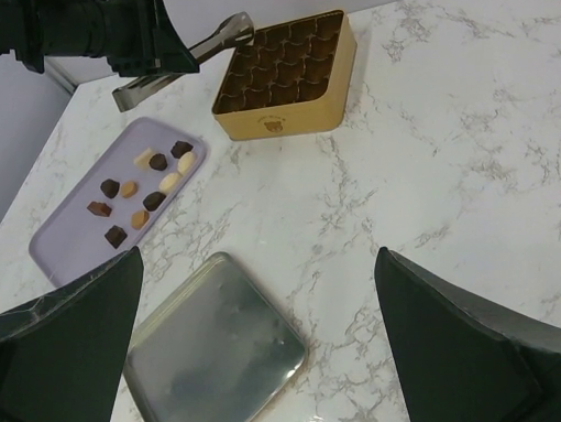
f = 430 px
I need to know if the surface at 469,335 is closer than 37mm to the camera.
no

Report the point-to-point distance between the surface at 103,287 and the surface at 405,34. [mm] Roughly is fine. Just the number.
615

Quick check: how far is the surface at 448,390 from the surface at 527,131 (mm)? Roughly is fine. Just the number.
448

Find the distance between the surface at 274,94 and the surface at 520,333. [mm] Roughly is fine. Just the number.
545

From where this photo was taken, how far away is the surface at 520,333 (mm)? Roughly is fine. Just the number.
78

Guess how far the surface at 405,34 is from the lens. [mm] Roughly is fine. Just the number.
615

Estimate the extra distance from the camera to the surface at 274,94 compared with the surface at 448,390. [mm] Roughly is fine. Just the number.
495

